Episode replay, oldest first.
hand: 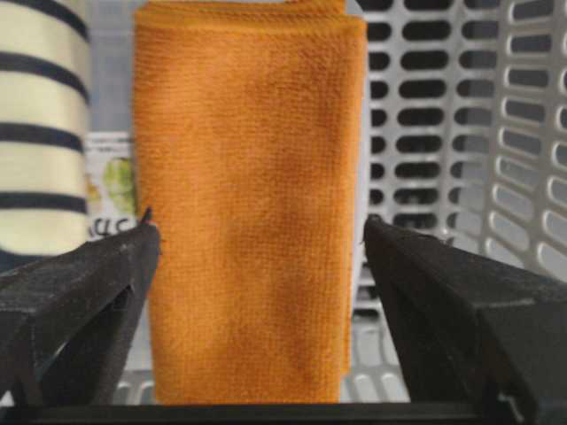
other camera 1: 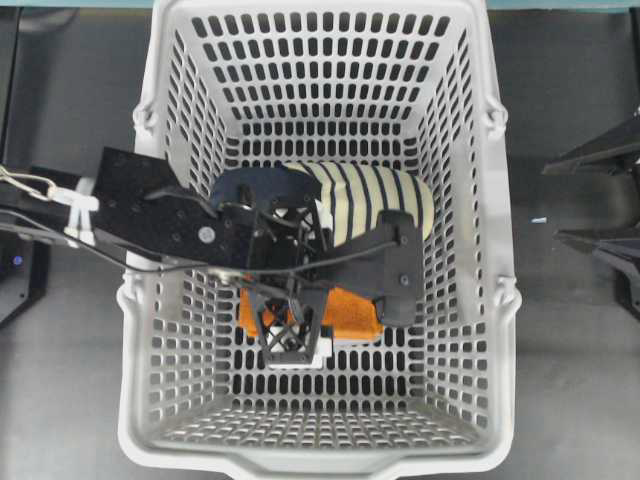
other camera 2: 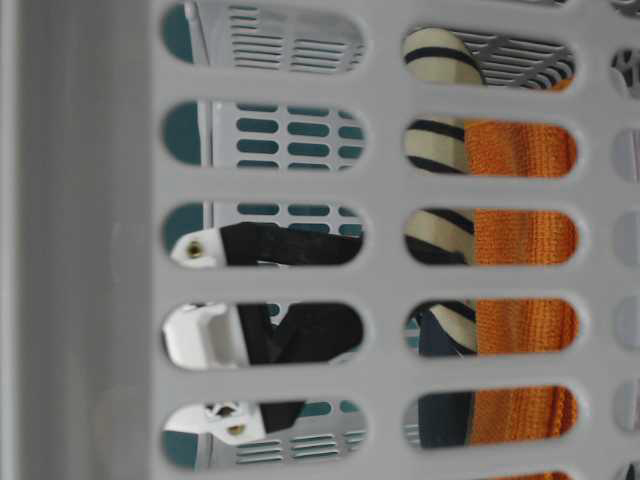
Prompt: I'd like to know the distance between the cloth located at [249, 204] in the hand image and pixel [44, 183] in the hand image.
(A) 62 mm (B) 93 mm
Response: A

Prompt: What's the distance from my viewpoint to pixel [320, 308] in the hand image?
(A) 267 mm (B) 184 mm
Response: B

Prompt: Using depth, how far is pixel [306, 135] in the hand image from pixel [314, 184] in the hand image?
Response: 15 mm.

